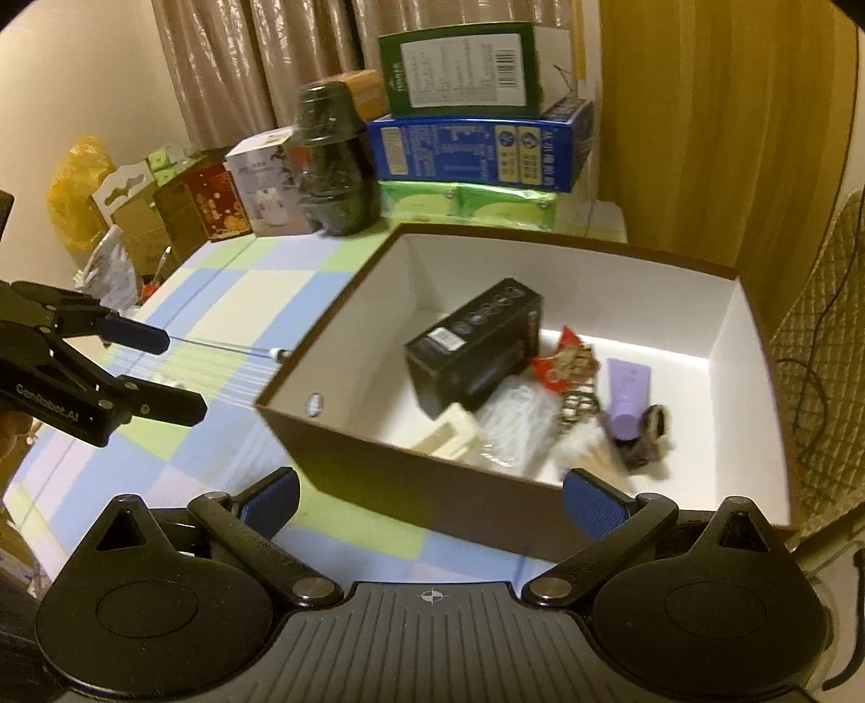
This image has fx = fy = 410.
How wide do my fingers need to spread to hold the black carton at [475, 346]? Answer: 7.6 centimeters
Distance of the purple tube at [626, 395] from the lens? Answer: 30.9 centimeters
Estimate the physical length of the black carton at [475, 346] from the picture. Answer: 13.4 centimeters
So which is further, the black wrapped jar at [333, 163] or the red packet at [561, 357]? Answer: the black wrapped jar
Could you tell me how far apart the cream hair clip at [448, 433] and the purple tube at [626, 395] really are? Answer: 15.2 centimeters
